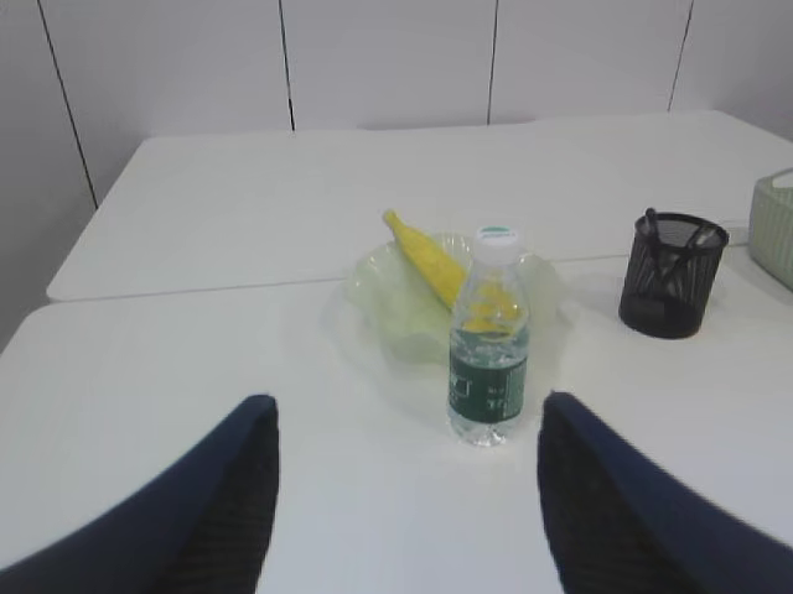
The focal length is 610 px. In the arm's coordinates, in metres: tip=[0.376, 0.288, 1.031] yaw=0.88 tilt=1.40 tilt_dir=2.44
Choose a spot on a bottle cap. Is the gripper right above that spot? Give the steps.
Bottle cap: pixel (497, 246)
Going straight down, the gripper lands: below the image
Error right in the image: about 0.066 m
Error up in the image: about 0.267 m
Image right, in the arm's axes = (cos(yaw), sin(yaw)) = (cos(0.88), sin(0.88)) = (0.637, 0.771)
Image up, in the arm's axes = (-sin(yaw), cos(yaw)) = (-0.771, 0.637)
Move = error right * image right + error up * image up = 0.066 * (0.637, 0.771) + 0.267 * (-0.771, 0.637) = (-0.164, 0.221) m
Goal = tip + move = (0.376, 0.288) + (-0.164, 0.221) = (0.212, 0.509) m
Distance to move = sqrt((-0.164)^2 + 0.221^2) = 0.275 m
Lined up (within 0.02 m)? 0.275 >= 0.02, so no
